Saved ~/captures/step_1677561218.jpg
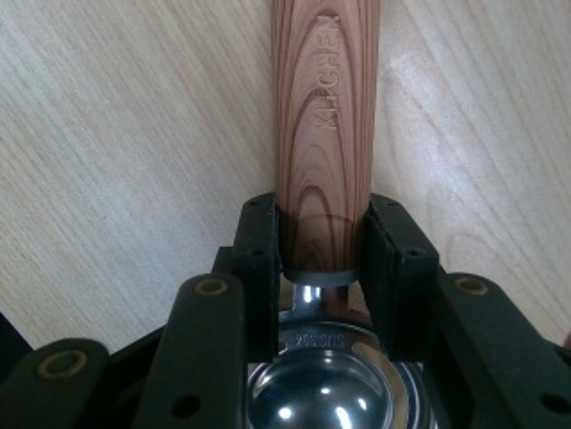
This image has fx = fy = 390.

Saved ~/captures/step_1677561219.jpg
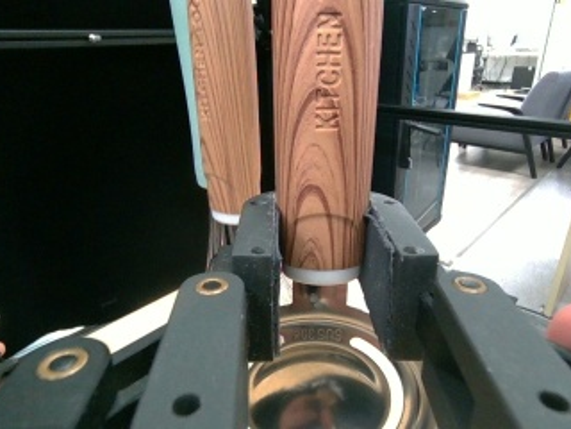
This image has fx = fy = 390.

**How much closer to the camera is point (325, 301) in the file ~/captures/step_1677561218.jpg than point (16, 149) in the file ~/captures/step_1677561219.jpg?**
84.4 centimetres

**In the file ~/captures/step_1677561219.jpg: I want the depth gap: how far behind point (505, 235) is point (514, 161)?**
106.3 centimetres

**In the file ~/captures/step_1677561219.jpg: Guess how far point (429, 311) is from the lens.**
7.6 centimetres

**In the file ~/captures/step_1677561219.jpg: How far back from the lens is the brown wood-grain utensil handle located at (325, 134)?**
8.9 centimetres

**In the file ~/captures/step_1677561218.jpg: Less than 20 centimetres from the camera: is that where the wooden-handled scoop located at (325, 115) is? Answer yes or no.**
Yes

